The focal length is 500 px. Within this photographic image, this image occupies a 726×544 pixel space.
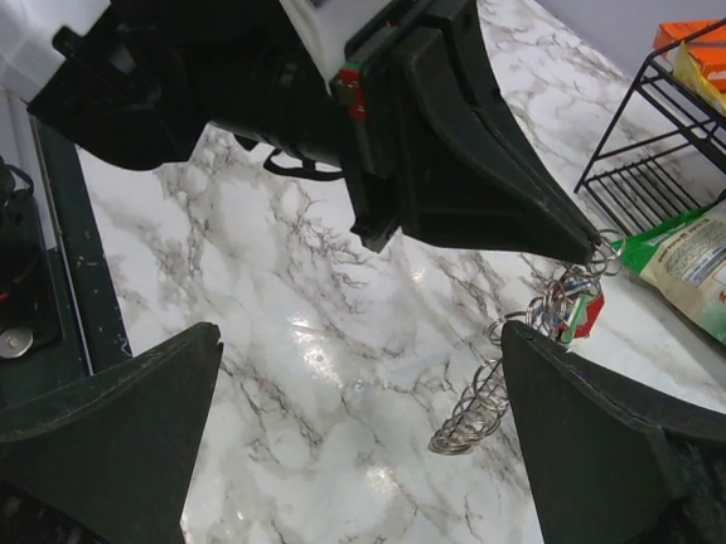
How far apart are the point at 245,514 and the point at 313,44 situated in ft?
1.095

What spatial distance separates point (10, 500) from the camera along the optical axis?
6.6cm

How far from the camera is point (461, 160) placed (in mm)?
190

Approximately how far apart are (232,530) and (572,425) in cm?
33.9

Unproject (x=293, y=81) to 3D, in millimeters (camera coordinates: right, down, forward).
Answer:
(-30, -83, 215)

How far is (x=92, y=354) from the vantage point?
439mm

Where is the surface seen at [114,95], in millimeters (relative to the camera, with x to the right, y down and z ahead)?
(-118, -84, 235)

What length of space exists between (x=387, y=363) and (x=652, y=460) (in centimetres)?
37.3

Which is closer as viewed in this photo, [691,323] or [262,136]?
[262,136]

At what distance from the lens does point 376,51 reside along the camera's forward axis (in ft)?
0.551

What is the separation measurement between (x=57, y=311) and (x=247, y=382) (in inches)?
7.54

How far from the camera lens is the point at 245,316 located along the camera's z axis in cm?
45.9

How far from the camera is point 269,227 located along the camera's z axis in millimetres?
516

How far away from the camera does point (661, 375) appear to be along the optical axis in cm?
43.1

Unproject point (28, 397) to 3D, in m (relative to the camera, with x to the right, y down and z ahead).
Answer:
(-0.276, 0.104, 0.413)

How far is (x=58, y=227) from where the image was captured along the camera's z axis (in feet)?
1.691

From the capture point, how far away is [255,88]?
0.738 feet

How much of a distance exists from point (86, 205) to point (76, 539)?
20.75 inches

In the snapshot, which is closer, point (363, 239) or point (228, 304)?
point (363, 239)

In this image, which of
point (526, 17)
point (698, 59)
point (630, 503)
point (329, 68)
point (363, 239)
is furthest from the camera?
point (526, 17)

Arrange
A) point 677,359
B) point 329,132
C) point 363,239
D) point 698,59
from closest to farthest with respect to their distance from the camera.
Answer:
point 329,132, point 363,239, point 698,59, point 677,359

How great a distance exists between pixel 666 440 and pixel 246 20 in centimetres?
20.8
